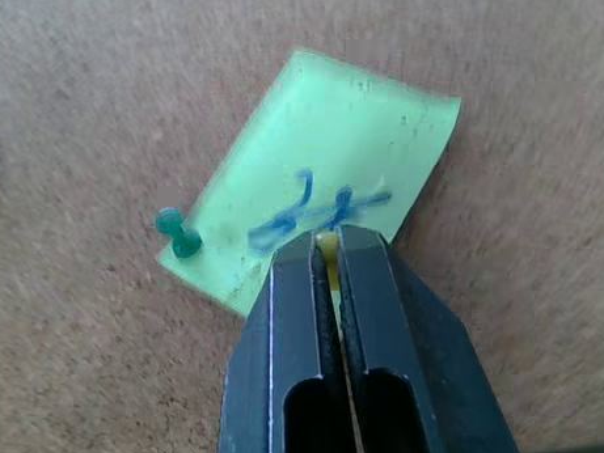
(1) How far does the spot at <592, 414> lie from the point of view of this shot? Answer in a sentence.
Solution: The spot at <592, 414> has a depth from the camera of 4 inches.
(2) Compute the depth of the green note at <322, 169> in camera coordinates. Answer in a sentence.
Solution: The green note at <322, 169> lies at roughly 5 inches from the camera.
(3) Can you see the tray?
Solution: No.
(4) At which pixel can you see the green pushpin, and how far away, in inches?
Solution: <176, 233>, 5 inches
